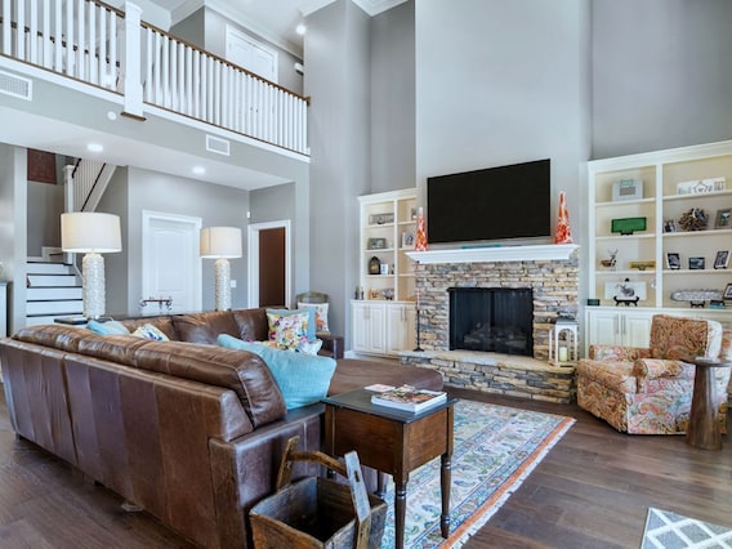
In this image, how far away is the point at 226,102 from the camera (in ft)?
19.5

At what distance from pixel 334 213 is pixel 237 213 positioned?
1.81m

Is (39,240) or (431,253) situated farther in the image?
(39,240)

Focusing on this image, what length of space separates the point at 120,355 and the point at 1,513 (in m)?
1.07

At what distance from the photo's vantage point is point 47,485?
8.67 ft

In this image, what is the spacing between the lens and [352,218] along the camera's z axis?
6869 millimetres

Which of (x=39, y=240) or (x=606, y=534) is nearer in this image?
(x=606, y=534)

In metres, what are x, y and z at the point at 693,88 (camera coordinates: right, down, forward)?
(3.54, -2.01, 4.82)

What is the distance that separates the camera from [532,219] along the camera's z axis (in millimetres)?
5078

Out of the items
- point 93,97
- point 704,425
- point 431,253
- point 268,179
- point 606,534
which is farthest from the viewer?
point 268,179

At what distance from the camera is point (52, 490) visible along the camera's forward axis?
2576 mm

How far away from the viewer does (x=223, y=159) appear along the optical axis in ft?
19.1

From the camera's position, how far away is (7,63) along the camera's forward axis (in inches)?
154

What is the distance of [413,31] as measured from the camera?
6860 mm

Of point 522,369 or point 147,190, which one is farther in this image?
point 147,190

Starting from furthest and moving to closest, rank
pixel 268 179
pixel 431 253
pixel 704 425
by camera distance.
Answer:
pixel 268 179 > pixel 431 253 > pixel 704 425

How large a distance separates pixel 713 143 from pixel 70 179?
8.86 m

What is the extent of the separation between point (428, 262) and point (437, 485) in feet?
11.5

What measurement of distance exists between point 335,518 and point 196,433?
0.67 m

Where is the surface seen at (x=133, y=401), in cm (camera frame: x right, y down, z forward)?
(-111, 61, 210)

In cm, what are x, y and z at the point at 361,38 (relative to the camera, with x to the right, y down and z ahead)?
(-7, -378, 706)

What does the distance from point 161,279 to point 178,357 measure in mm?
5038

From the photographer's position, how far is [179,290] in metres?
6.75
